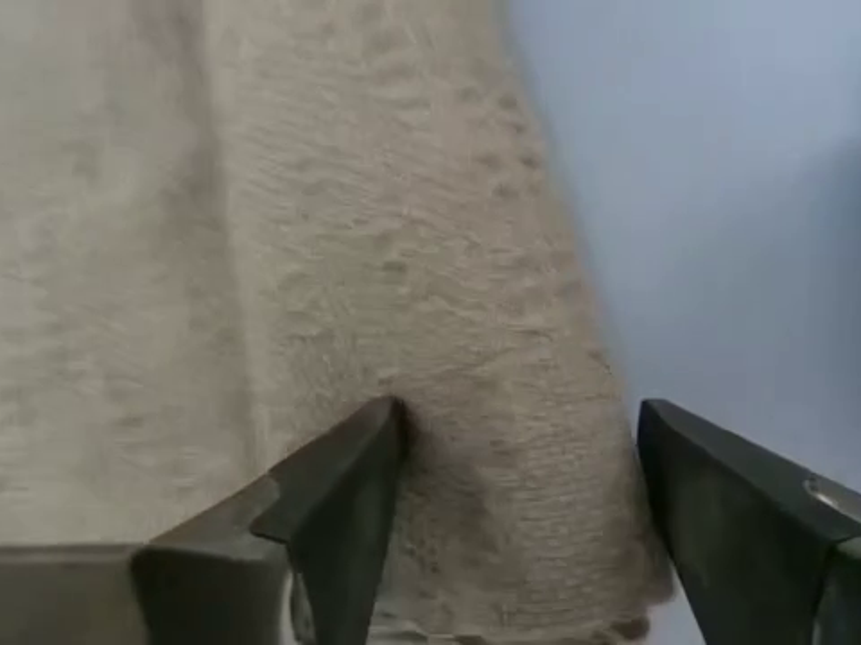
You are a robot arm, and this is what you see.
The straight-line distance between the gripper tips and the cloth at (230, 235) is 7 centimetres.
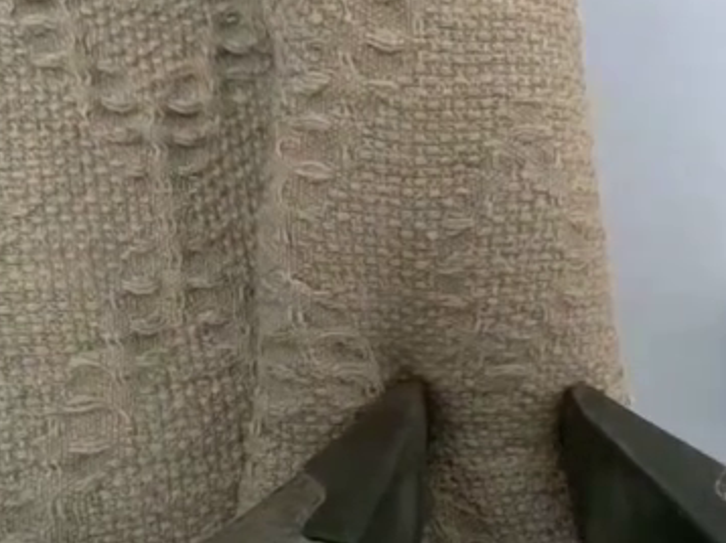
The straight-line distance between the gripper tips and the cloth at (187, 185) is 7 centimetres.
